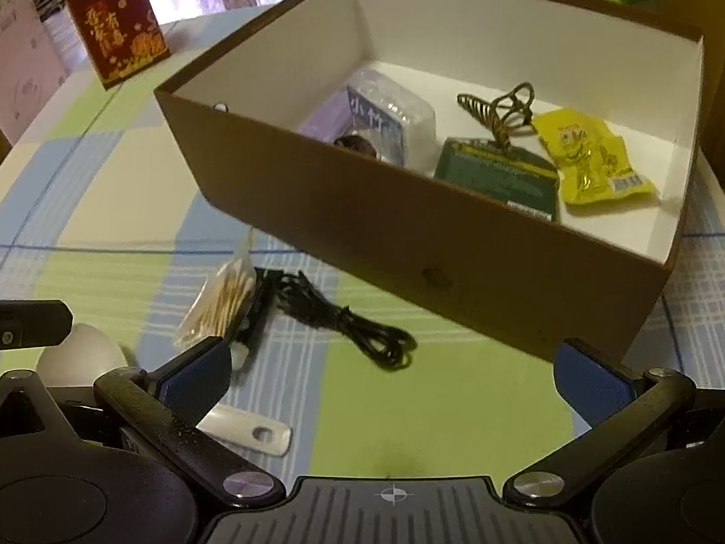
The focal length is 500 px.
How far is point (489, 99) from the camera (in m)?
0.45
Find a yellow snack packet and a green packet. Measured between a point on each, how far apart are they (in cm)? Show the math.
Yellow snack packet: pixel (591, 157), depth ≈ 35.5 cm
Green packet: pixel (517, 179), depth ≈ 34.7 cm
Difference across the image ≈ 6.5 cm
Depth difference = 35.5 - 34.7 = 0.8 cm
Distance = sqrt(difference across the image^2 + depth difference^2) = sqrt(6.5^2 + 0.8^2) = 6.5 cm
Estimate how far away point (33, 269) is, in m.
0.38
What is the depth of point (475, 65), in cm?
44.6
